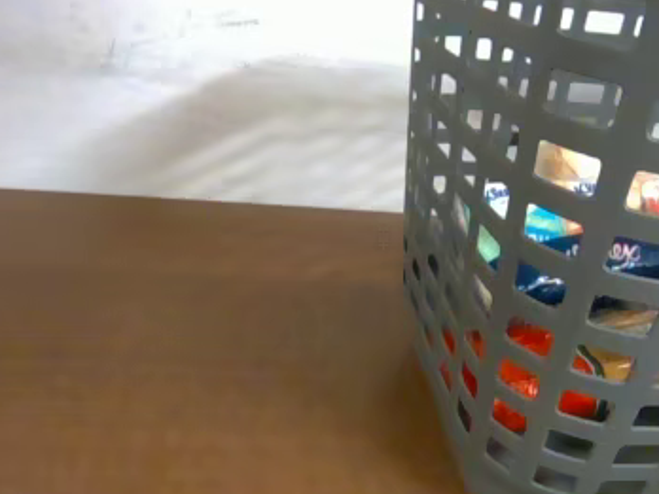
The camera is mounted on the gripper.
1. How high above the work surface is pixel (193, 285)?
0 mm
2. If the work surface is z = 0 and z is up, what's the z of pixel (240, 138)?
65 mm
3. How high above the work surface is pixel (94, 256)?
0 mm
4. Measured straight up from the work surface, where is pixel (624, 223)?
178 mm
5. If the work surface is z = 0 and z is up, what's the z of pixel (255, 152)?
52 mm
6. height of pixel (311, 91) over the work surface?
114 mm
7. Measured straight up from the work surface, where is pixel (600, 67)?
221 mm
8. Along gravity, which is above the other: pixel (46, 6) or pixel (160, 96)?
pixel (46, 6)
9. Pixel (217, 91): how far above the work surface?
107 mm
